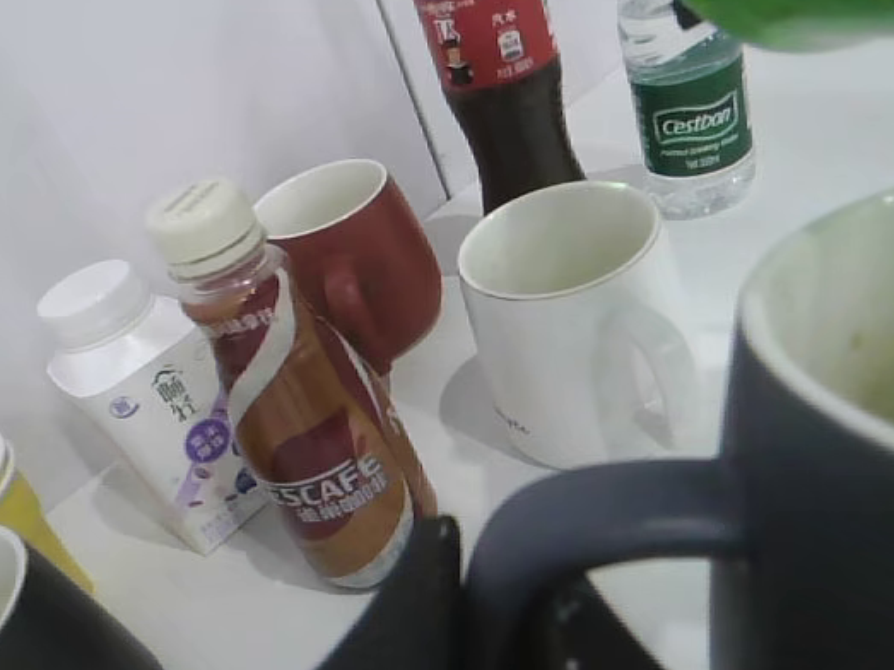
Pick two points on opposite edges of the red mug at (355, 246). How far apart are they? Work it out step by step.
Real size ~ 11.3 cm
Opposite edges: (305, 171), (420, 343)
Size in the image = sqrt((420 - 305)**2 + (343 - 171)**2) = 207 px
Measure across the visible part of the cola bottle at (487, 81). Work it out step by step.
Real size ~ 5.8 cm
Opposite edges: (445, 95), (559, 58)
Size in the image = sqrt((559 - 445)**2 + (95 - 58)**2) = 120 px
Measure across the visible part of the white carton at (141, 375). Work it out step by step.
Real size ~ 12.7 cm
Opposite edges: (65, 278), (252, 516)
Size in the image = sqrt((252 - 65)**2 + (516 - 278)**2) = 303 px
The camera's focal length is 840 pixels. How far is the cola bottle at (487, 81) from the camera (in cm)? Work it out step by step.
Distance = focal length * real size / size in the image = 840 * 5.8 / 120 = 40.6 cm
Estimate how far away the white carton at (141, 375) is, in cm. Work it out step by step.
Distance = focal length * real size / size in the image = 840 * 12.7 / 303 = 35.2 cm
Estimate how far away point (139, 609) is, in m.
0.359
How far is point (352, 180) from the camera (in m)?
0.452
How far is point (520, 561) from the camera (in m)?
0.088
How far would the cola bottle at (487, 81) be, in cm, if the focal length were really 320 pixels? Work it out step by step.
Distance = focal length * real size / size in the image = 320 * 5.8 / 120 = 15.5 cm
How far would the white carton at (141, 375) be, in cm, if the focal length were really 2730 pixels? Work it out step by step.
Distance = focal length * real size / size in the image = 2730 * 12.7 / 303 = 114.4 cm
